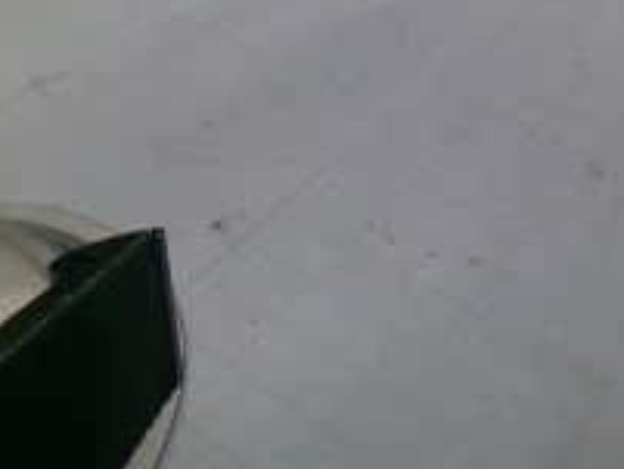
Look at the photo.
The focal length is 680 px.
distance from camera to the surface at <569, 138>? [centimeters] Close to 27.6 cm.
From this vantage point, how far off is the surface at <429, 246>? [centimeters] 23.3 cm.
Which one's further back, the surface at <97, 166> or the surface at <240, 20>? The surface at <240, 20>, it's more distant.
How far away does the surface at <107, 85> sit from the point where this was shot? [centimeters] I'd say 30.4 cm.
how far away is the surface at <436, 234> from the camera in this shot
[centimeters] Maybe 23.7 cm.
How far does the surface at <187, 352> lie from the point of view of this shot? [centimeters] The depth is 20.6 cm.
